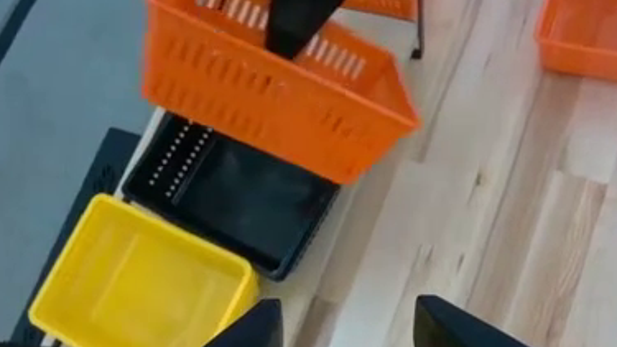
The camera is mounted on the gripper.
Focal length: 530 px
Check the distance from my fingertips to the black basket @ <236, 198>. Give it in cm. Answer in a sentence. The distance separating the black basket @ <236, 198> from the fingertips is 38.7 cm.
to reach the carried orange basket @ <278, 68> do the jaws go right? No
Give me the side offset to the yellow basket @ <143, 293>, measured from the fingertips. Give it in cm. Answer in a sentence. The horizontal offset in the image from the tool tip to the yellow basket @ <143, 293> is 14.3 cm to the left.
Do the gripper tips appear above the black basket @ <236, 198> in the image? No.
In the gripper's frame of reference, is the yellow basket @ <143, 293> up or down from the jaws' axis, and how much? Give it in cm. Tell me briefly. It's 15.1 cm down in the gripper's frame.
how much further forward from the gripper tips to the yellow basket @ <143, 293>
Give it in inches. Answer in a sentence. Along the gripper's pointing direction, the yellow basket @ <143, 293> lies ahead of the fingertips by 12.3 in.
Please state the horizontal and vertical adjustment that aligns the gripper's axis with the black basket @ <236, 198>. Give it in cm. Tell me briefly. Go 6.8 cm to the left and 8.4 cm down.
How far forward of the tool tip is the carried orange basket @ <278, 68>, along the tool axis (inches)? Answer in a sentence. To be level with the carried orange basket @ <278, 68>, the gripper must still advance 6.9 in.
